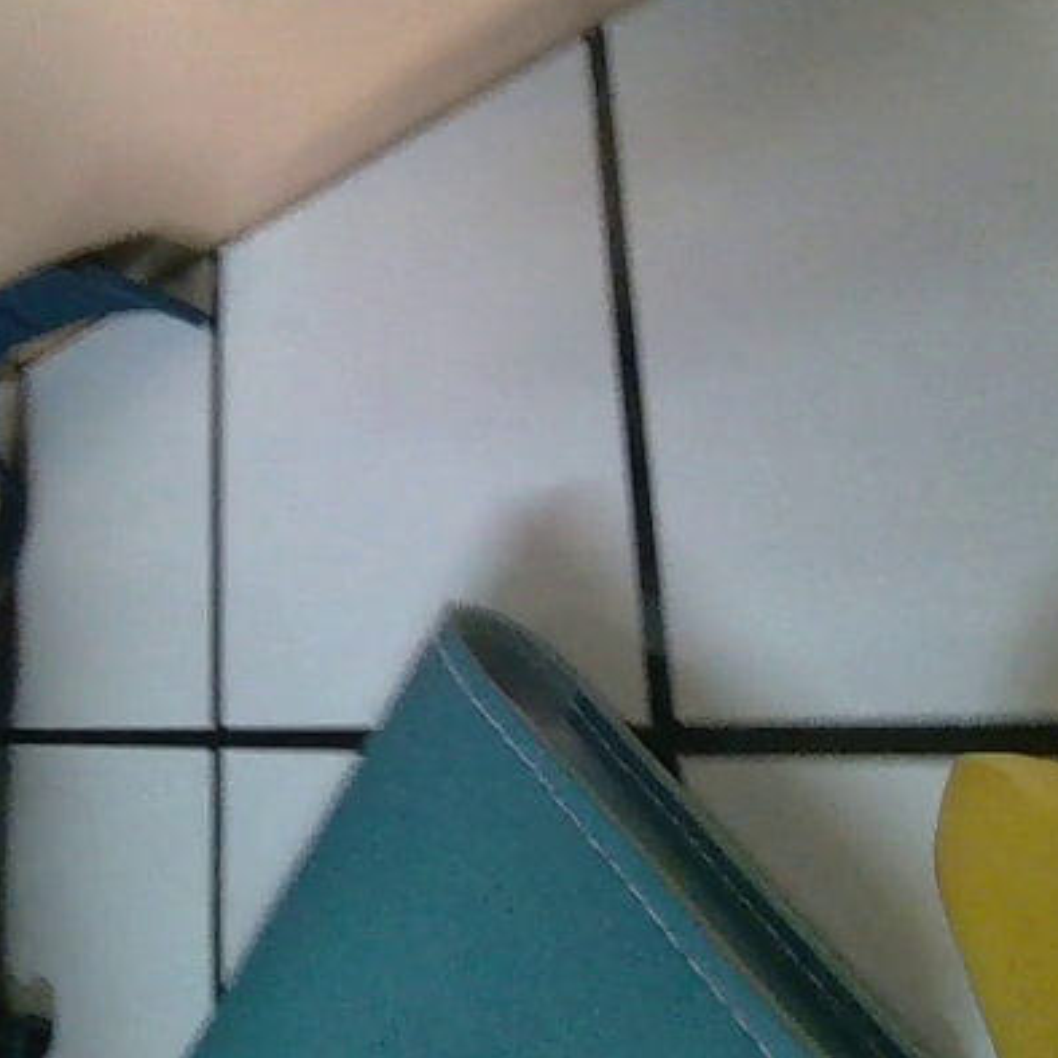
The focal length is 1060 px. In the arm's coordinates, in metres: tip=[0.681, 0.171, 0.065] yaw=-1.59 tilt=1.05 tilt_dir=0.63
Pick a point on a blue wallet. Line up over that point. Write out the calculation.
Blue wallet: pixel (557, 941)
Going straight down, the gripper lands at: (649, 802)
Error right in the picture ≈ -0.010 m
Error up in the picture ≈ -0.014 m
Picture right, in the arm's axes = (cos(yaw), sin(yaw)) = (cos(-1.59), sin(-1.59)) = (-0.019, -1.000)
Picture up, in the arm's axes = (-sin(yaw), cos(yaw)) = (1.000, -0.019)
Move = error right · picture right + error up · picture up = -0.010 · (-0.019, -1.000) + (-0.014) · (1.000, -0.019) = (-0.014, 0.010) m
New position = tip + move = (0.681, 0.171) + (-0.014, 0.010) = (0.667, 0.181) m
Length of the move = √((-0.014)² + 0.010²) = 0.017 m
Lined up already (within 0.02 m)? 0.017 < 0.02, so yes
